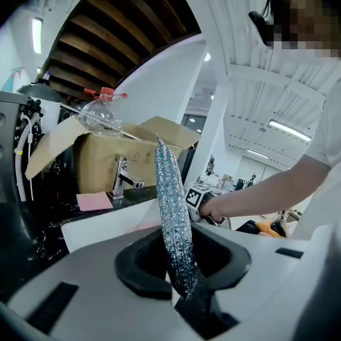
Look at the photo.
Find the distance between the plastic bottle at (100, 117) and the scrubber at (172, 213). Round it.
51 centimeters
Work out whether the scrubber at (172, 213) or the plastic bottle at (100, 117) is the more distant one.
the plastic bottle
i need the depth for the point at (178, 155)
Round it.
69 centimeters
